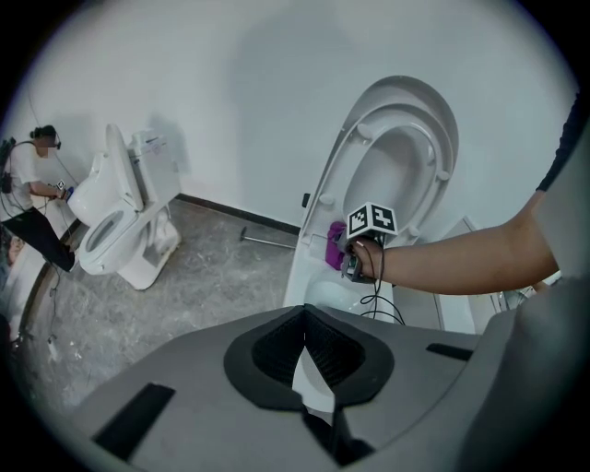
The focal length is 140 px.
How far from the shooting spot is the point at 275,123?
600 millimetres

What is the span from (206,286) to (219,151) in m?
0.862

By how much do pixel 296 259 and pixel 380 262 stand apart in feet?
0.789

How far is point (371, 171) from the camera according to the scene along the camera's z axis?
37.4 cm

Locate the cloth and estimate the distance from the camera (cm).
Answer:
(333,244), 41.4 cm

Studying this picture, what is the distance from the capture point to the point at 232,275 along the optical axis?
82.2 cm

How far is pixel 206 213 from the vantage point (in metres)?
1.122

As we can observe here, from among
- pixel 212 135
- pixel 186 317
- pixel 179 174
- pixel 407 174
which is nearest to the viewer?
pixel 407 174

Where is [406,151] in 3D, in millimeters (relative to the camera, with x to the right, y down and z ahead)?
(300, -241, 312)

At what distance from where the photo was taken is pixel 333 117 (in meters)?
0.531

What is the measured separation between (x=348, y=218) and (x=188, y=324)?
939mm

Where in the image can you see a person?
[28,175]

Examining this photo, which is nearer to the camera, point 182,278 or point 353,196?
point 353,196

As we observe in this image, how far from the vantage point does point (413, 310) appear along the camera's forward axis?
60.1 centimetres

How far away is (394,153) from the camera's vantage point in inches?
12.82

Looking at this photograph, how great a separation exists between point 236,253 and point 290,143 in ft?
2.568

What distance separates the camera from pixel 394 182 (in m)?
0.378

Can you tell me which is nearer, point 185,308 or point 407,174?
point 407,174

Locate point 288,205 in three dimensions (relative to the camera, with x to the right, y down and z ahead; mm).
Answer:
(-94, -210, 957)
